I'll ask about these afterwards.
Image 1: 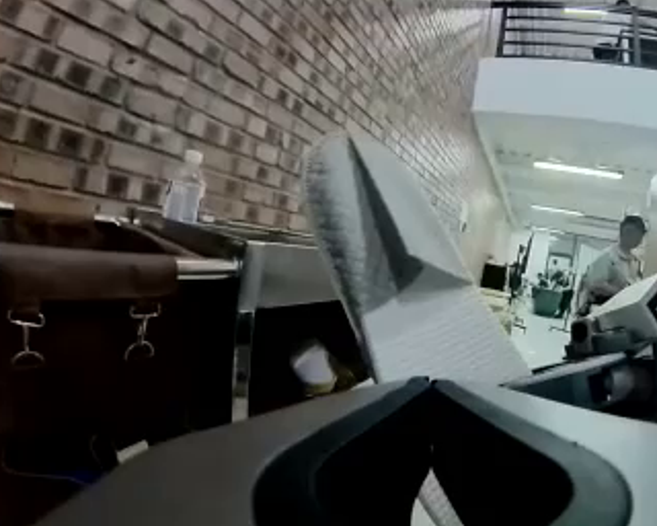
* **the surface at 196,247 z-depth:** 41.7 cm
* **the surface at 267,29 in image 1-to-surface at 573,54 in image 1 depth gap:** 127.6 cm
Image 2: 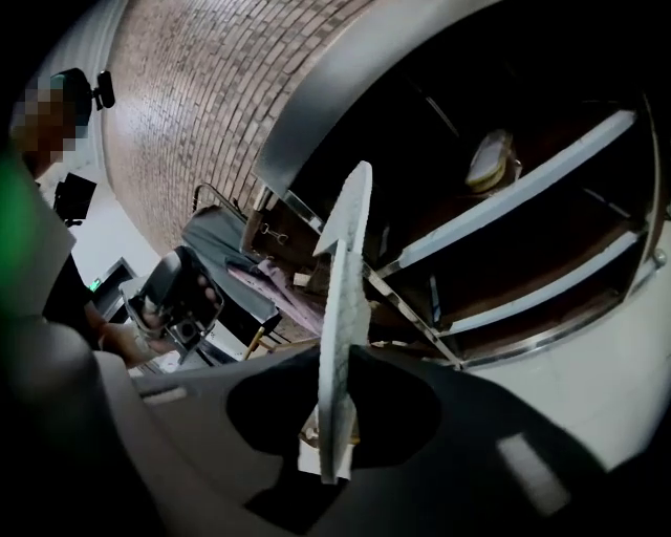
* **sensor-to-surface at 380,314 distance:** 41.8 cm
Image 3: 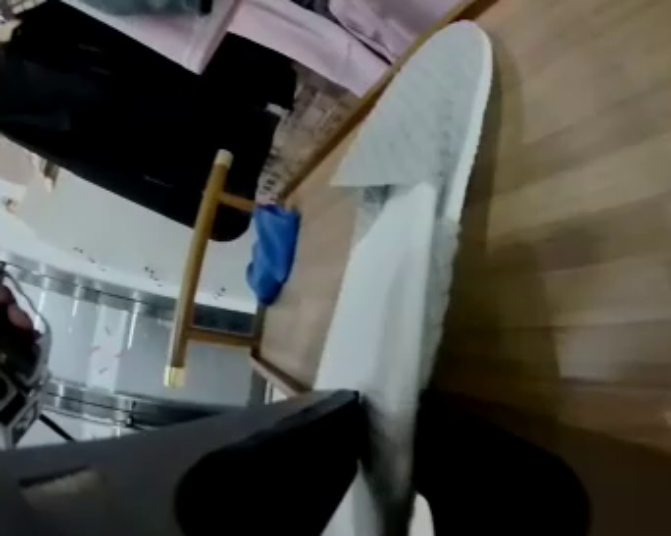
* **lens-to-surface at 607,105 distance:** 7.3 cm
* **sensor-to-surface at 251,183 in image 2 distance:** 73.4 cm
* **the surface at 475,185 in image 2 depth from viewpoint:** 21.2 cm
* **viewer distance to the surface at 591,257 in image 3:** 7.7 cm
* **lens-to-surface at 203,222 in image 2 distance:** 57.7 cm
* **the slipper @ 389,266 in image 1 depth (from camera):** 20.0 cm
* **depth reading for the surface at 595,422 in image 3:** 6.5 cm
